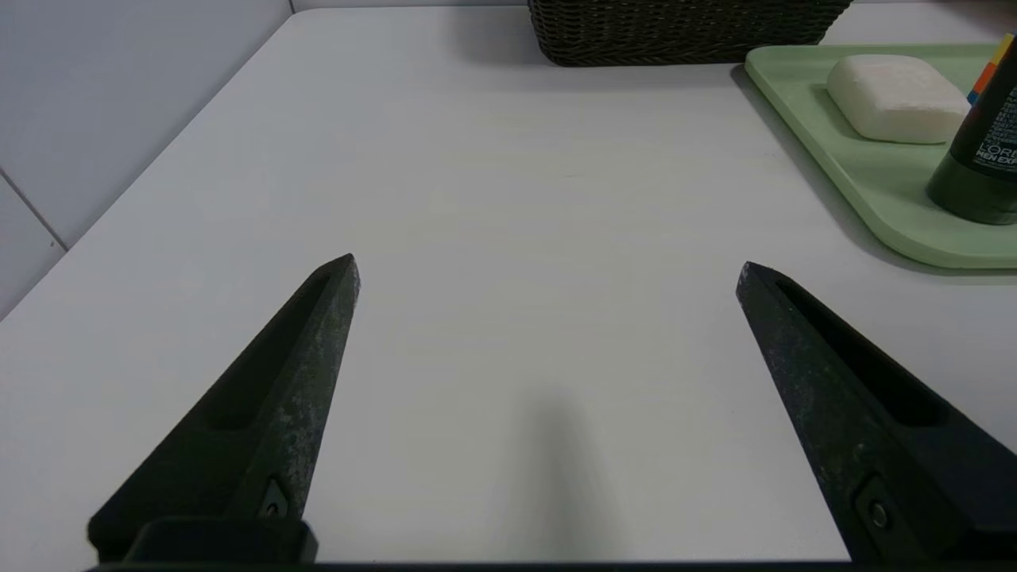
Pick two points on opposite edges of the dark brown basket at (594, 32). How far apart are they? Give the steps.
Physical size: about 23.7 cm
Edge pixels: (536, 32), (824, 32)
Apparent size = 824 - 536 = 288 px
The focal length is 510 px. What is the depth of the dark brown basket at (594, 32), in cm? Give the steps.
Distance from the camera = focal length * physical size / apparent size = 510 * 23.7 / 288 = 42.0 cm
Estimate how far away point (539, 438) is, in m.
0.19
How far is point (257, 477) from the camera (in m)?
0.07
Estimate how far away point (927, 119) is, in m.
0.32
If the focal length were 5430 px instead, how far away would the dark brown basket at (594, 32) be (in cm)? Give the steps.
Distance from the camera = focal length * physical size / apparent size = 5430 * 23.7 / 288 = 446.8 cm
